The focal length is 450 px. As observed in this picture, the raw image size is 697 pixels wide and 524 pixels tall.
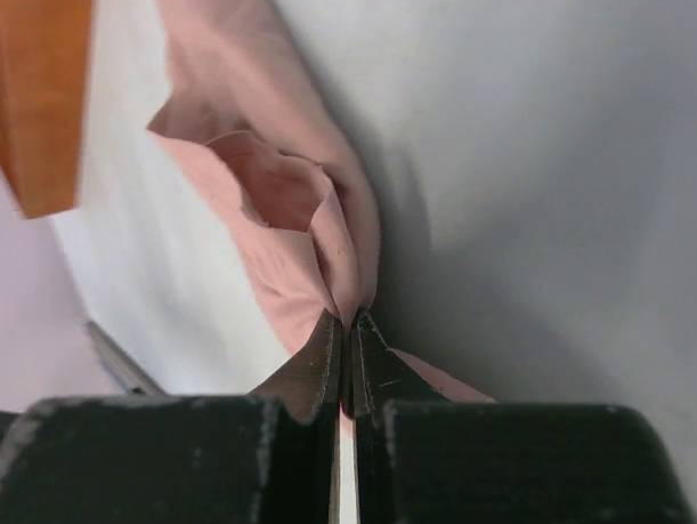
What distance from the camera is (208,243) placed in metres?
0.267

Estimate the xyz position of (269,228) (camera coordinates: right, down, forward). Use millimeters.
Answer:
(-27, -11, 152)

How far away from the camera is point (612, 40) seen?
3.46 inches

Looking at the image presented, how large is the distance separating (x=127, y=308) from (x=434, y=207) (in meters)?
0.448

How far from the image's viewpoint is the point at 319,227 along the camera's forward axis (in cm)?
14.0

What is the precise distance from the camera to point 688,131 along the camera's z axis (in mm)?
84

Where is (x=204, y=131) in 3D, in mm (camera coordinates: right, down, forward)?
(-60, -54, 185)

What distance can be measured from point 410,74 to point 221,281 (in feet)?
0.608

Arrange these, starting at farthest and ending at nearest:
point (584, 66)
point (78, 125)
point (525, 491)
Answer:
point (78, 125) > point (584, 66) > point (525, 491)

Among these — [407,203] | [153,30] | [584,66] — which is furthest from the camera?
[153,30]

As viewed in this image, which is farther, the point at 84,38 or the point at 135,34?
the point at 84,38

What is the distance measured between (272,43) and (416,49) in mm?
56

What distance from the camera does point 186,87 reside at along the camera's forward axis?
0.186 meters

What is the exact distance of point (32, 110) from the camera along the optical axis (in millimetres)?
309

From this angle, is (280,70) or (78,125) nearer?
(280,70)

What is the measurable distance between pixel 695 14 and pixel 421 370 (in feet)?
0.346

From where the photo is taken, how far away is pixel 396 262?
154 mm

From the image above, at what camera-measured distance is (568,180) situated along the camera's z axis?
0.103m

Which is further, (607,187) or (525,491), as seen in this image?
(607,187)

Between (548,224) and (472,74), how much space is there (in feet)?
0.137

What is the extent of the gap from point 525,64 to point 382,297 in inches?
3.60

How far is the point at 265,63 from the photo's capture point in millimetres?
150

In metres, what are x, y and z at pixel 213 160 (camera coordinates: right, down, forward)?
(-0.048, -0.036, 0.159)
